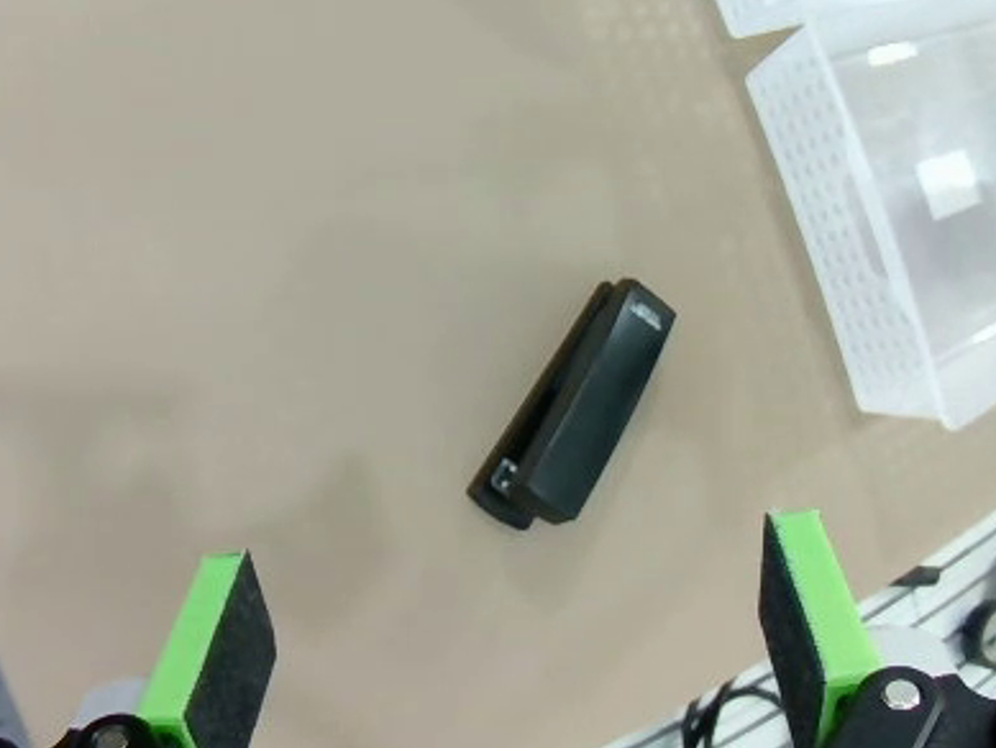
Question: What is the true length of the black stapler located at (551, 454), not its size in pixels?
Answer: 120 mm

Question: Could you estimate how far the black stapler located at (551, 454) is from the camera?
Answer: 369 mm

